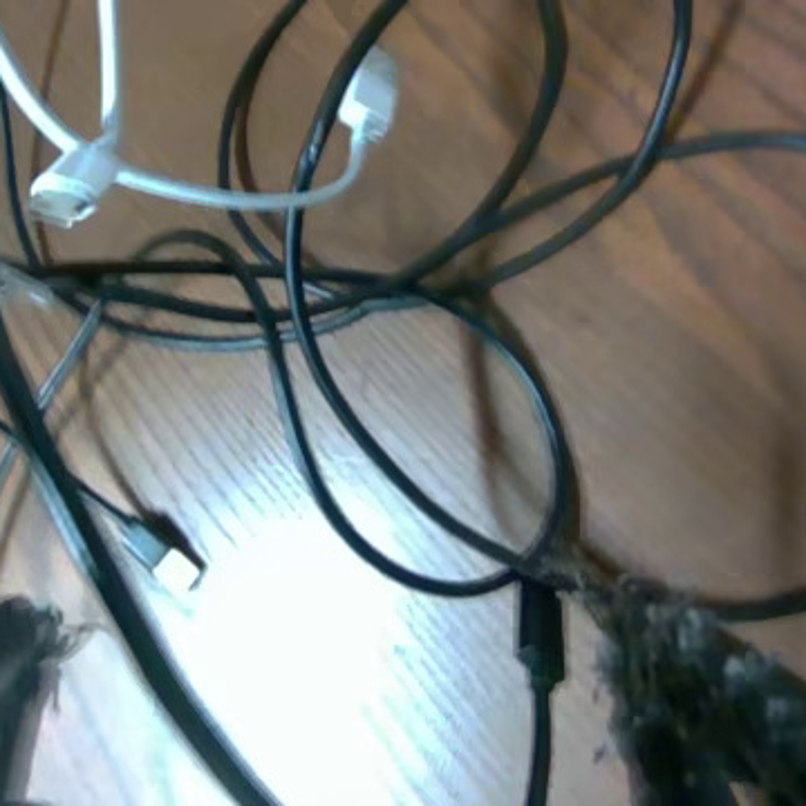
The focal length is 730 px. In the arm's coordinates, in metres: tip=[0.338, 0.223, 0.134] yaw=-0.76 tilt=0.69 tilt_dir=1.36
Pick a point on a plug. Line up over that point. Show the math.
Plug: at (372, 92)
Going straight down, the gripper lands at: (492, 573)
Gap right in the image ~ -0.032 m
Gap up in the image ~ 0.159 m
Image right, in the arm's axes = (cos(yaw), sin(yaw)) = (cos(-0.76), sin(-0.76)) = (0.725, -0.689)
Image up, in the arm's axes = (-sin(yaw), cos(yaw)) = (0.689, 0.725)
Move = gap right * image right + gap up * image up = -0.032 * (0.725, -0.689) + 0.159 * (0.689, 0.725) = (0.086, 0.137) m
Target = tip + move = (0.338, 0.223) + (0.086, 0.137) = (0.424, 0.360) m
Distance to move = sqrt(0.086**2 + 0.137**2) = 0.162 m
Lined up before moving (within 0.02 m)? 0.162 >= 0.02, so no
